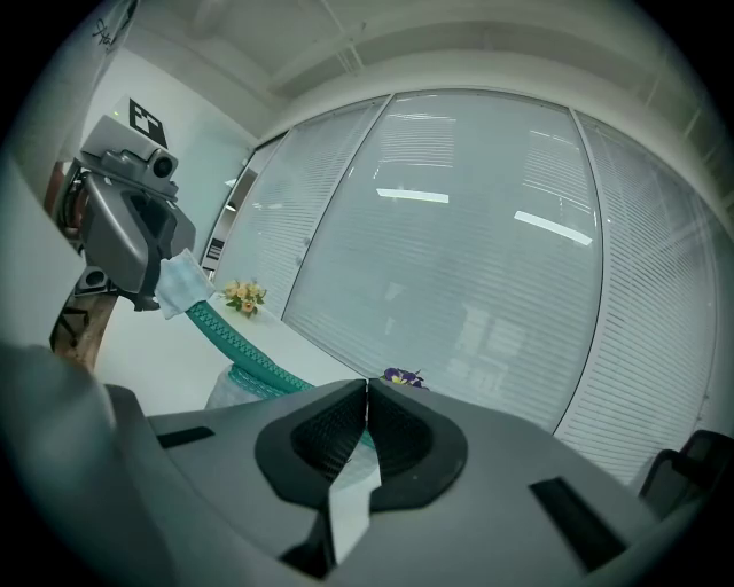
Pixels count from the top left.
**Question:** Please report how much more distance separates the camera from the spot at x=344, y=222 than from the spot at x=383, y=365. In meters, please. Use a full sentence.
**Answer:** Seen from the camera, the spot at x=344, y=222 lies further off than the spot at x=383, y=365 by about 0.153m.

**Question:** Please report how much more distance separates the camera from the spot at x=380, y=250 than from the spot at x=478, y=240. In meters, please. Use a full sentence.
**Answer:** Seen from the camera, the spot at x=380, y=250 lies further off than the spot at x=478, y=240 by about 0.133m.

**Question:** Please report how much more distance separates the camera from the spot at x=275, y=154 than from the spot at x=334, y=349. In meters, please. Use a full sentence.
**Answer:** Seen from the camera, the spot at x=275, y=154 lies further off than the spot at x=334, y=349 by about 0.581m.

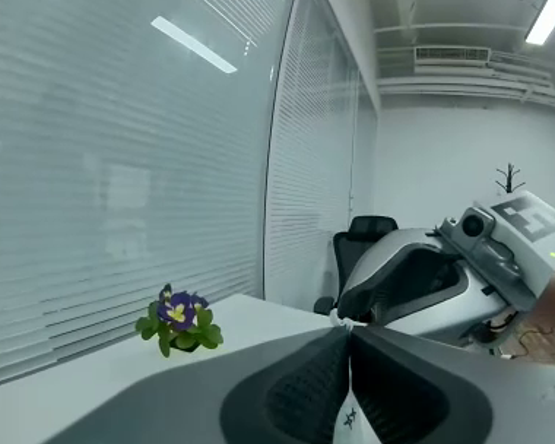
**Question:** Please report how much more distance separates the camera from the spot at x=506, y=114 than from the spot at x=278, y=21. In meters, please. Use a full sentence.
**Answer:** Seen from the camera, the spot at x=506, y=114 lies further off than the spot at x=278, y=21 by about 0.946m.

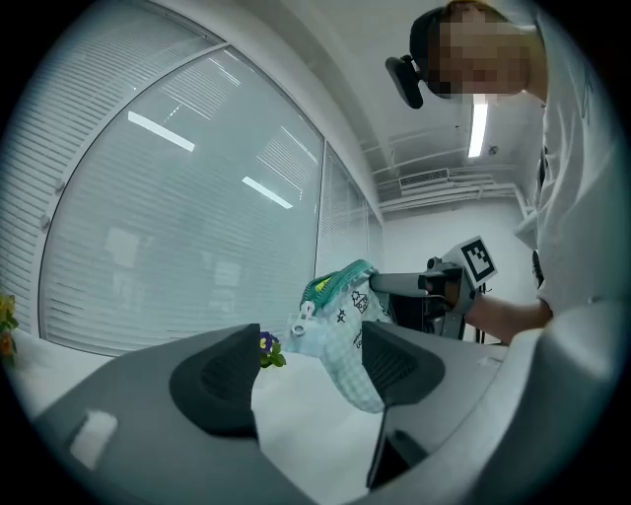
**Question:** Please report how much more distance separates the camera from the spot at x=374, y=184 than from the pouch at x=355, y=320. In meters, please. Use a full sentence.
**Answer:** Seen from the camera, the spot at x=374, y=184 lies further off than the pouch at x=355, y=320 by about 2.419m.

